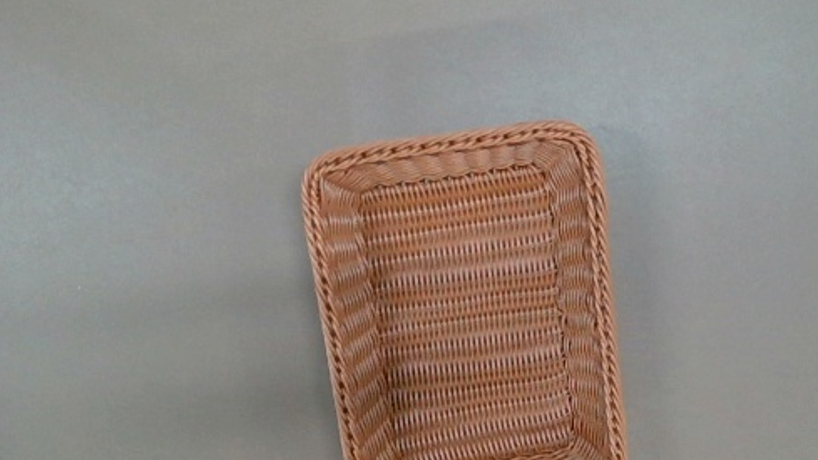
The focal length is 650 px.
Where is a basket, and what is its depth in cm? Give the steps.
Location: (460, 245)
Edge pixels: (327, 349), (611, 310)
Size in pixels = sqrt((611 - 327)**2 + (349 - 310)**2) = 287 px
Real size ~ 24.1 cm
Distance from the camera = focal length * real size / size in pixels = 650 * 24.1 / 287 = 54.6 cm
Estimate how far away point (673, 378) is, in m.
0.62
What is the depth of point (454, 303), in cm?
59.7
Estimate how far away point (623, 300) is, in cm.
60.3
